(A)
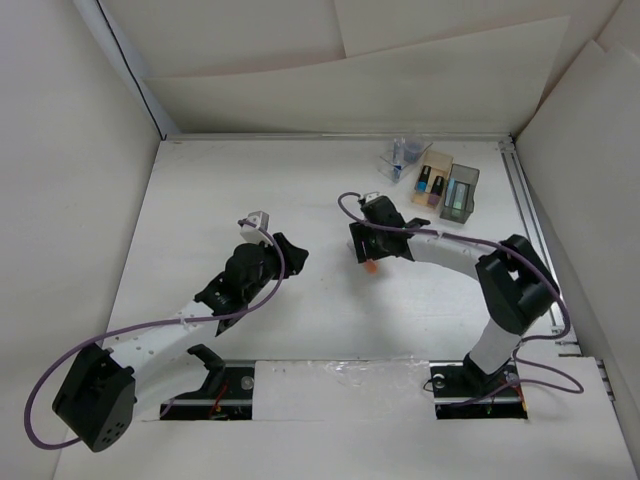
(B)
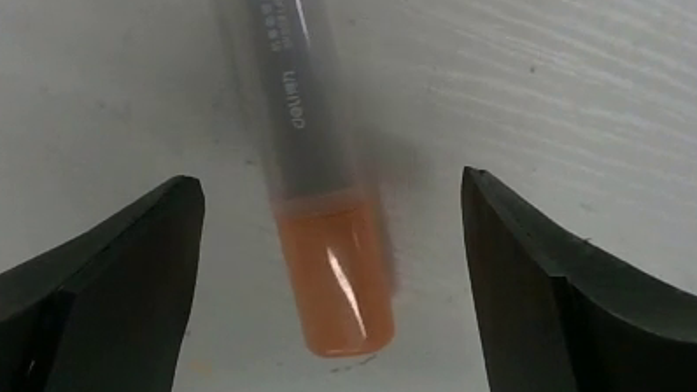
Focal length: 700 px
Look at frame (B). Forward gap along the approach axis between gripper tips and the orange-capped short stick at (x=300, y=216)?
The forward offset of the orange-capped short stick at (x=300, y=216) from the gripper's fingertips along the approach axis is 0.011 m.
